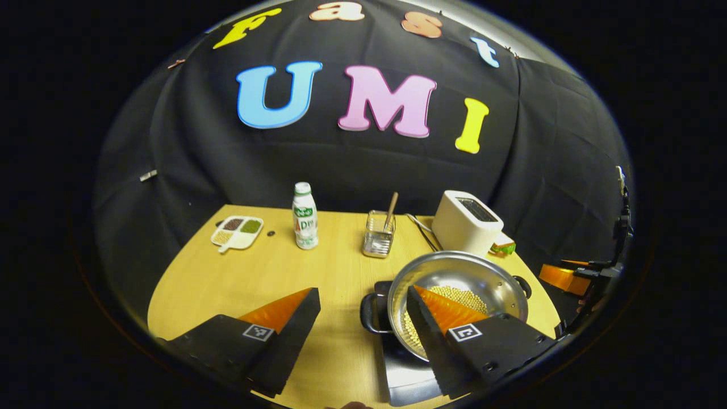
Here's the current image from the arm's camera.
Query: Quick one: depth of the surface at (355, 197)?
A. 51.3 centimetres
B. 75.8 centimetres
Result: B.
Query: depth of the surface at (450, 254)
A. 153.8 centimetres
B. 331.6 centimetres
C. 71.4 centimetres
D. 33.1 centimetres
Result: D.
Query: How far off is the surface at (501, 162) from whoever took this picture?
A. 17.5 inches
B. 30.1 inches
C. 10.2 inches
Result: B.
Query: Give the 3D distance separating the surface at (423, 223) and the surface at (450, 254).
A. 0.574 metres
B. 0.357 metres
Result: B.
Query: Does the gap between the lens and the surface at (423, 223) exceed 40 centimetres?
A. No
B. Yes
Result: B.
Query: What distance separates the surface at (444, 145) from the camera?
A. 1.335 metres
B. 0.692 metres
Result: B.
